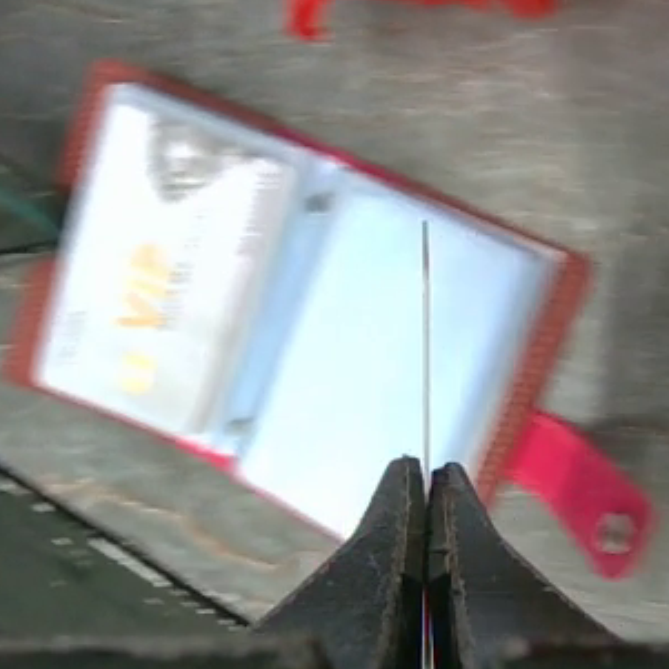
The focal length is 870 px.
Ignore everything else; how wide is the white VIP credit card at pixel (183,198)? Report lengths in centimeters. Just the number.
6.0
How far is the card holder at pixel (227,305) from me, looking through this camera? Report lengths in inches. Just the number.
10.1
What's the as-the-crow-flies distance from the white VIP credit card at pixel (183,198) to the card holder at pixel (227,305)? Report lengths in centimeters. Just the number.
3.3
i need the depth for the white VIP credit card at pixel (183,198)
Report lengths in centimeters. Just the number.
25.2
